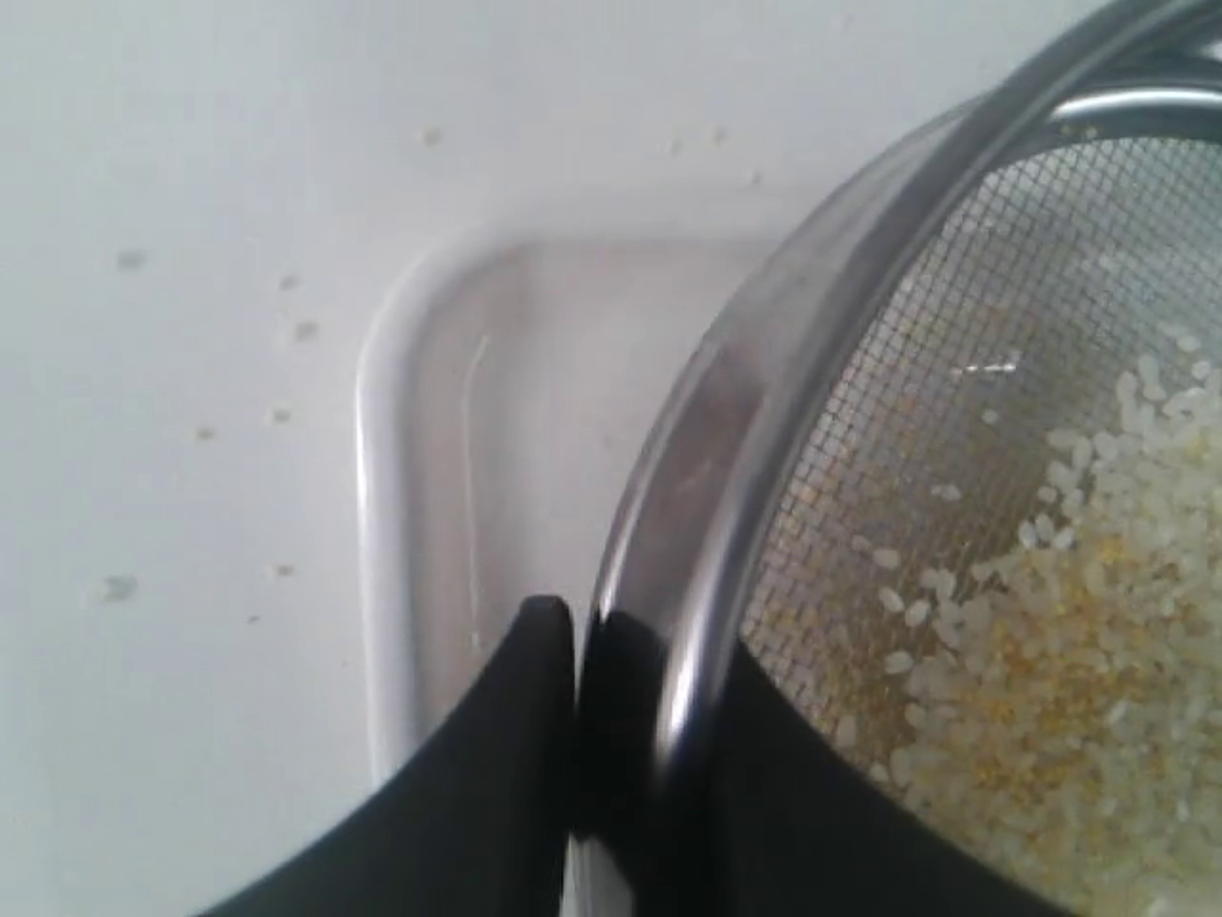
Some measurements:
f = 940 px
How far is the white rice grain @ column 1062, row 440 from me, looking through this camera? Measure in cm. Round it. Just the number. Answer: 15
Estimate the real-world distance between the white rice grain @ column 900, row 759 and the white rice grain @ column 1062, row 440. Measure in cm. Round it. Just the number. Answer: 5
